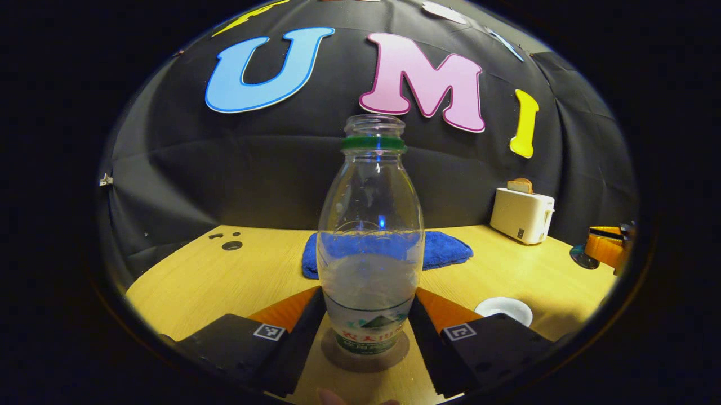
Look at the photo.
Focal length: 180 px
(1) Tell me the distance from the viewpoint to the point at (213, 217). Answer in a sentence.
Solution: In this image, the depth of the point at (213, 217) is roughly 40.5 cm.
(2) What depth does the camera see the point at (383, 153) at? Tell me briefly.
Solution: The point at (383, 153) is at a depth of 7.9 cm.
(3) Tell me the distance between the camera and the point at (488, 158). Tell me briefly.
Solution: The point at (488, 158) sits 42.8 cm from the camera.
(4) In this picture, how far from the camera is the point at (379, 301)? Tell me briefly.
Solution: The camera depth at the point at (379, 301) is 8.7 cm.
(5) How much distance separates the camera from the point at (370, 95)? Answer in a sentence.
Solution: The distance between the camera and the point at (370, 95) comes out to 32.2 cm.
